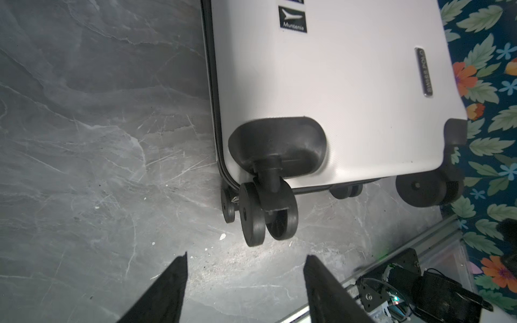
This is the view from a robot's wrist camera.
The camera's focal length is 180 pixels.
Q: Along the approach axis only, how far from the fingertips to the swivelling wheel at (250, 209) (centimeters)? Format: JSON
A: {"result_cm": 6.3}
